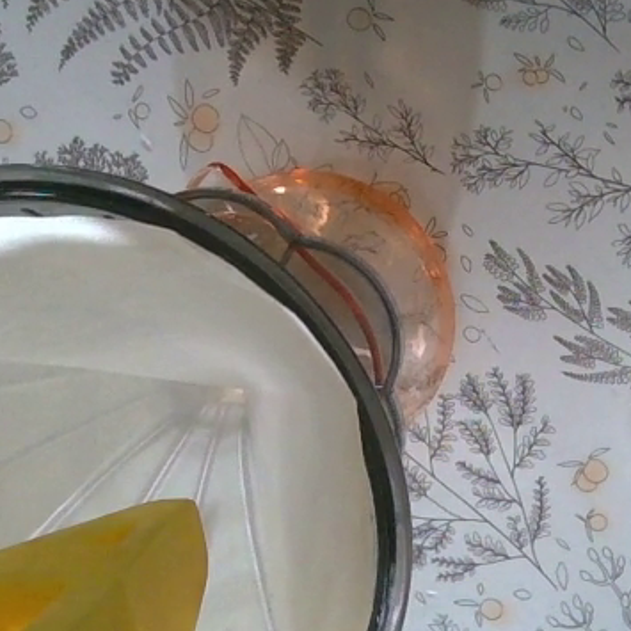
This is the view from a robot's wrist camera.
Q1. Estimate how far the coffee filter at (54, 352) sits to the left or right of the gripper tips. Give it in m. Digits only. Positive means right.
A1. -0.07

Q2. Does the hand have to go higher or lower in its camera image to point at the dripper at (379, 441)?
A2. up

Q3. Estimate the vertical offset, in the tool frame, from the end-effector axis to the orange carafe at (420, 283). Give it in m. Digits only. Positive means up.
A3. -0.04

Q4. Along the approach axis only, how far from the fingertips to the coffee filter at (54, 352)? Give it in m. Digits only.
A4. 0.04

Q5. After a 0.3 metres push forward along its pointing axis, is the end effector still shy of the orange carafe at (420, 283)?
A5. No.

